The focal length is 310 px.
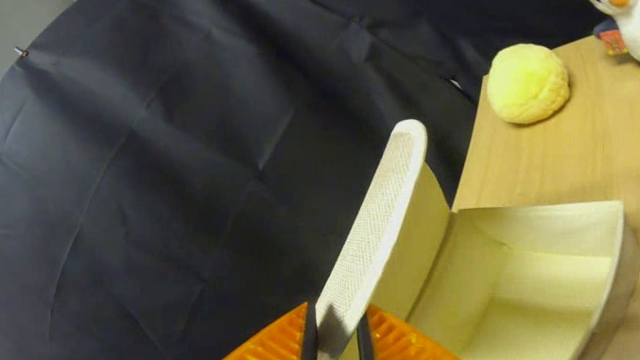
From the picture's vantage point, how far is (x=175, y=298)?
2.328 feet

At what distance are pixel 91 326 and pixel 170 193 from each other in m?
0.530

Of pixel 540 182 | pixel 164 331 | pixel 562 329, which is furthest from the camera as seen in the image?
pixel 164 331

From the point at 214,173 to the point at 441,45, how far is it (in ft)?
2.630

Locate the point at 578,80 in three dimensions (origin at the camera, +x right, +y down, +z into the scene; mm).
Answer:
(462, -206, 386)

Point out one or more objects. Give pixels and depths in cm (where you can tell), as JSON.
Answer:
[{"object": "yellow round plush", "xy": [528, 82], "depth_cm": 39.5}, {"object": "cream storage box", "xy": [572, 280], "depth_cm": 26.3}, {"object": "penguin toy", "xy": [636, 23]}]

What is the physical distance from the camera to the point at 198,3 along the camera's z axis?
0.769 meters

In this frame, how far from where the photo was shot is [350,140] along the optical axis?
2.962 ft

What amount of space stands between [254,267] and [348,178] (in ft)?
1.282

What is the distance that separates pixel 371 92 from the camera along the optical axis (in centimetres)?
94.4

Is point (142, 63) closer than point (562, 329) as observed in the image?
No

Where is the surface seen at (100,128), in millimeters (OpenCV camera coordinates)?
(-611, -160, 696)

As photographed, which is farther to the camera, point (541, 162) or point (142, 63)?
point (142, 63)

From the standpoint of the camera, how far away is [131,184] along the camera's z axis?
2.338 feet

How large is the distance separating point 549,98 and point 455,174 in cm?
66.9

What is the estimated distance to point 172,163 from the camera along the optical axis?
75.2cm

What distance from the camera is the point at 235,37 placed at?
31.96 inches

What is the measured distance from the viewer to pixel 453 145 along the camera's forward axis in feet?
3.358
